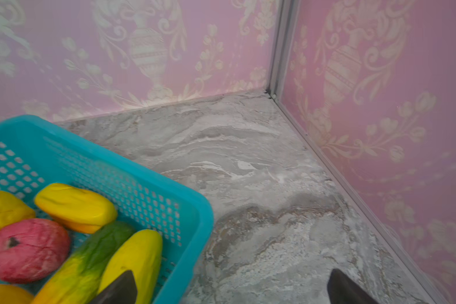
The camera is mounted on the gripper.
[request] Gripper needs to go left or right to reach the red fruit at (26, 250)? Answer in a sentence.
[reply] The side of the gripper that the red fruit at (26, 250) is on is the left.
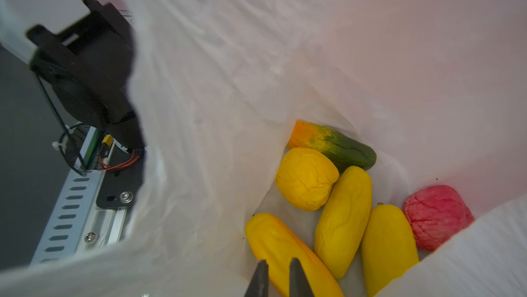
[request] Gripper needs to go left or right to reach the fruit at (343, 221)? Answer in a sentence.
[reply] The side of the gripper that the fruit at (343, 221) is on is the right.
